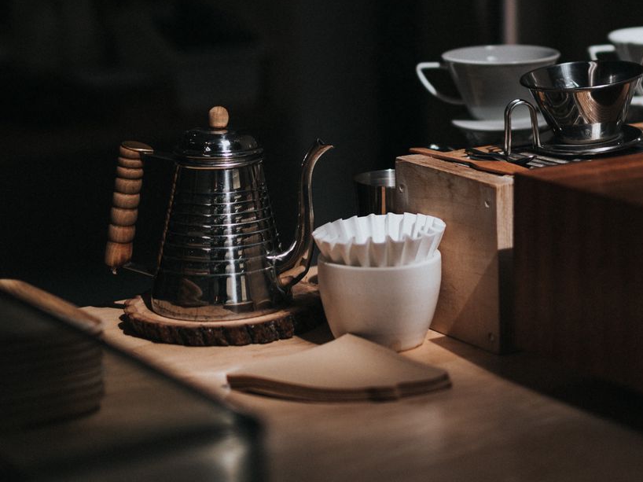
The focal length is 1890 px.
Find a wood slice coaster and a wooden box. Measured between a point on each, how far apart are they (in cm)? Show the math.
Wood slice coaster: at (229, 330), depth ≈ 168.8 cm
Wooden box: at (466, 244), depth ≈ 169.4 cm
Gap in the image plane ≈ 22.5 cm
Depth gap = 169.4 − 168.8 = 0.6 cm
Total distance = √(gap in the image plane² + depth gap²) = √(22.5² + 0.6²) = 22.5 cm
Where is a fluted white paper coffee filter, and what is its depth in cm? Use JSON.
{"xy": [380, 239], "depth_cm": 168.2}
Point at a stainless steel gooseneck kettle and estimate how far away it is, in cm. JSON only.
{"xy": [214, 227], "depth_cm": 167.1}
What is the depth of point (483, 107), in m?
1.868
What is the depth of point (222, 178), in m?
1.670
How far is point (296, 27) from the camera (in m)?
1.967
